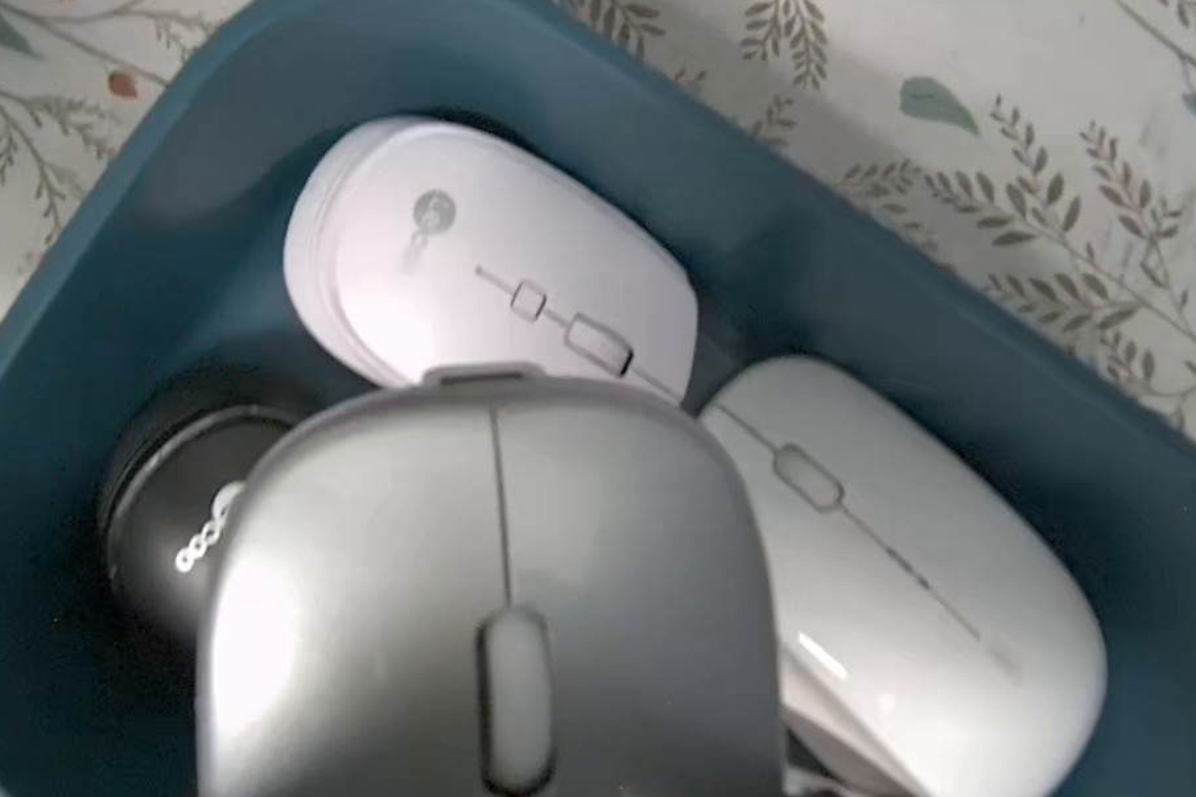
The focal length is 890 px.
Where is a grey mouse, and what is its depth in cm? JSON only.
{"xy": [491, 738], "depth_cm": 8.7}
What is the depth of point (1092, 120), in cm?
23.9
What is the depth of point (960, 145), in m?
0.236
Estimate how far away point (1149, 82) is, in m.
0.240
